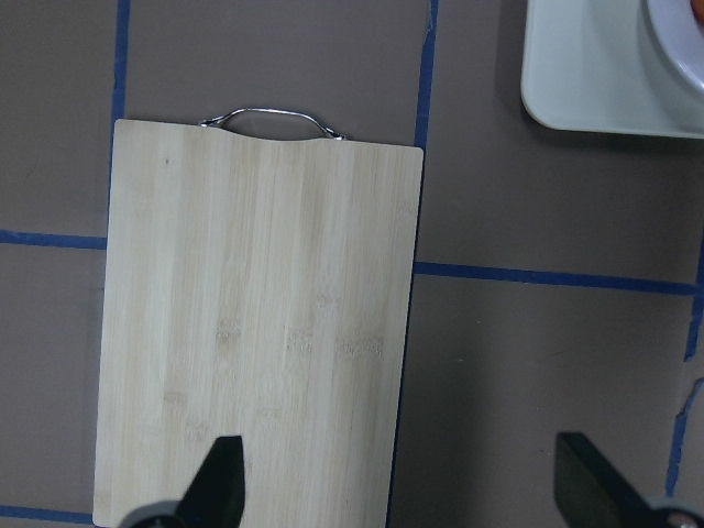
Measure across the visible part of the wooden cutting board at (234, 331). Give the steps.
Actual size ≈ 23.9 cm
Opposite edges: (103, 322), (403, 343)
Size in pixels = sqrt((403 - 103)^2 + (343 - 322)^2) = 301 px
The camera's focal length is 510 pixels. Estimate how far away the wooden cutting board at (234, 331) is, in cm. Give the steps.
Depth = focal length * actual size / size in pixels = 510 * 23.9 / 301 = 40.5 cm
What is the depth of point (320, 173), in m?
0.396
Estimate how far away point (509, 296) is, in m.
0.408
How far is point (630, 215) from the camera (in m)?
0.399
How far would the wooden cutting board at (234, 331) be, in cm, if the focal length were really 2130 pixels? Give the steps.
Depth = focal length * actual size / size in pixels = 2130 * 23.9 / 301 = 169.1 cm
